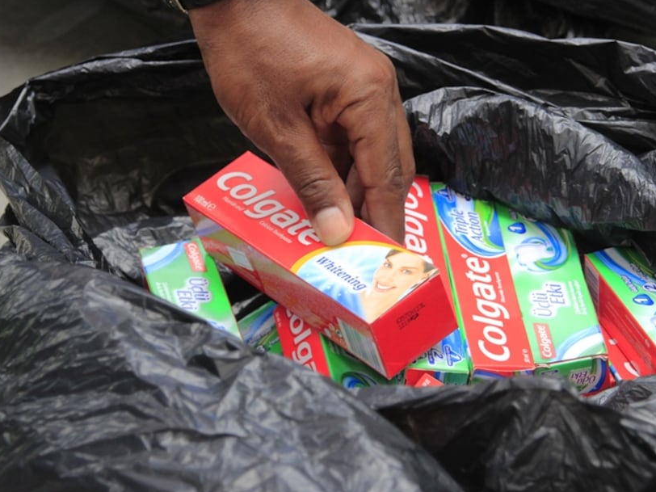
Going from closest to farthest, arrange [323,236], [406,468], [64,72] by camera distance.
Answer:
[406,468] < [323,236] < [64,72]

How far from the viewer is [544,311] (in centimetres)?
86

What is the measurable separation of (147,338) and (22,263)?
164mm

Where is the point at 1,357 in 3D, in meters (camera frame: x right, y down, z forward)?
(-0.24, 0.08, 0.67)

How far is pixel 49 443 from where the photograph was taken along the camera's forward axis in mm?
591

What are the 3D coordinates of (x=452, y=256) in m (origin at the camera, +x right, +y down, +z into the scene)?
(0.13, 0.01, 0.91)

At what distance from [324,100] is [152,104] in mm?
346

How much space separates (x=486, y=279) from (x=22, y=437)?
47 cm

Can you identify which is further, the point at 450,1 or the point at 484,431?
the point at 450,1

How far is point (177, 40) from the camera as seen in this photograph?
3.33ft

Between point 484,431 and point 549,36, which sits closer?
point 484,431

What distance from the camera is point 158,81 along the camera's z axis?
104 cm

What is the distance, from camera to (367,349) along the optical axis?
77 cm

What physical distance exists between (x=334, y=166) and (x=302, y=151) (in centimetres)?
6

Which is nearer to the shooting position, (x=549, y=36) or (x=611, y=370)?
(x=611, y=370)

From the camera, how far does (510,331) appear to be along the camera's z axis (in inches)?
33.1

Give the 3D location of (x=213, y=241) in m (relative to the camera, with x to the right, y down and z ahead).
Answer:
(-0.11, 0.00, 0.89)

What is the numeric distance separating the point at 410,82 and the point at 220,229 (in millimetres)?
315

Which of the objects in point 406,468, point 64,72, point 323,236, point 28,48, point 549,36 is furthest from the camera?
point 28,48

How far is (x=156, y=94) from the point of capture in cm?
105

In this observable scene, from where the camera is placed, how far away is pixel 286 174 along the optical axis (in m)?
0.81

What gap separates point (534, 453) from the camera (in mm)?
588

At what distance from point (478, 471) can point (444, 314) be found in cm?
19
